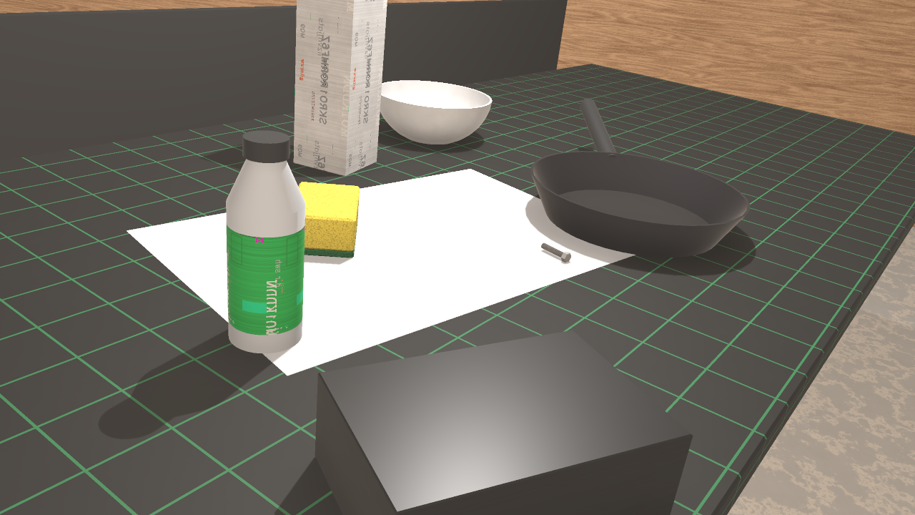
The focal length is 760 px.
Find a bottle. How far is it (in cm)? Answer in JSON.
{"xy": [265, 248], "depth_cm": 50.0}
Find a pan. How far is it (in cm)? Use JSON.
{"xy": [635, 199], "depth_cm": 92.0}
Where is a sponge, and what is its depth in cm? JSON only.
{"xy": [330, 219], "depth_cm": 67.4}
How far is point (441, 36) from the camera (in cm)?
150.8
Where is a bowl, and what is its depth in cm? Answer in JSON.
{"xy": [432, 118], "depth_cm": 99.7}
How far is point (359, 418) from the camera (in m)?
0.38
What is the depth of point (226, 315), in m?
0.57
